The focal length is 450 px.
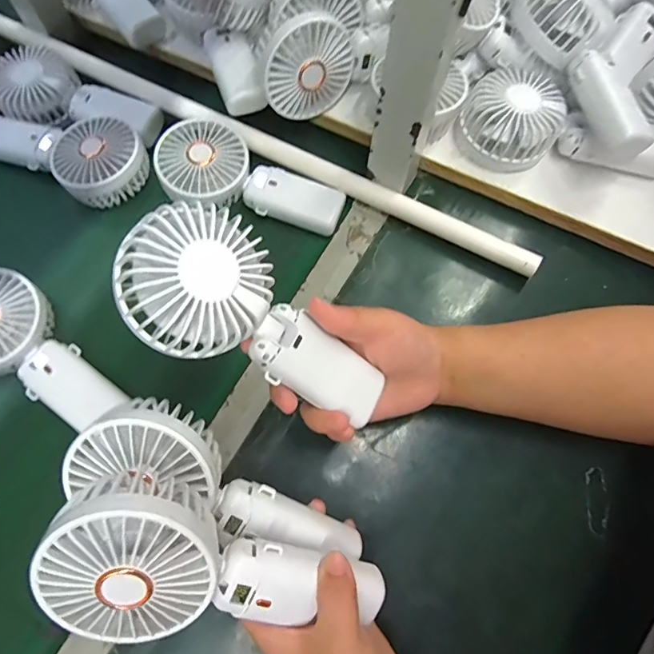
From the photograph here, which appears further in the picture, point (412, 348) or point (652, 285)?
point (652, 285)

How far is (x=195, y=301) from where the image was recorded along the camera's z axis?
23.7cm

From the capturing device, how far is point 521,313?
0.427m

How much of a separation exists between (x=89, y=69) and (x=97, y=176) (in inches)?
6.38

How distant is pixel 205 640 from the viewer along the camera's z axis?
301mm

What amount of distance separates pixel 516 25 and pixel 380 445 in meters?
0.391

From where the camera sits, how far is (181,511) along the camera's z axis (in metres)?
0.219

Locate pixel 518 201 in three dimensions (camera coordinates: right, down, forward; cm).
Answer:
(17.7, -11.6, 43.9)

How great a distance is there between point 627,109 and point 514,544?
1.173 feet

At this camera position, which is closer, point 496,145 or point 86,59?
point 496,145

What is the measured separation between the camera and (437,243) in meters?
0.431

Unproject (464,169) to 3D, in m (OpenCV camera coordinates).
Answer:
(0.128, -0.149, 0.444)

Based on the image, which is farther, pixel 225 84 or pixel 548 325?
pixel 225 84

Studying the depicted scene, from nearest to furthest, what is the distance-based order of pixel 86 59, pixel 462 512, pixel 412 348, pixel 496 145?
pixel 412 348, pixel 462 512, pixel 496 145, pixel 86 59

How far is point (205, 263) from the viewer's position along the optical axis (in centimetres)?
24.2

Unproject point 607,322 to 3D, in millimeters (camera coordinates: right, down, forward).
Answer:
(201, -3, 342)

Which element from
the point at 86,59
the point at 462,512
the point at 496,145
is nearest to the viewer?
the point at 462,512

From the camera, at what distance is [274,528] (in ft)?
0.886

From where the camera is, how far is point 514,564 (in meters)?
0.329

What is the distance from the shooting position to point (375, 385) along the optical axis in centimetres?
30.7

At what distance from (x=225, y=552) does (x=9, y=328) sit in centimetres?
26.6

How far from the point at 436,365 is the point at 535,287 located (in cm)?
17.6

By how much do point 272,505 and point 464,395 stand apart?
0.512 feet
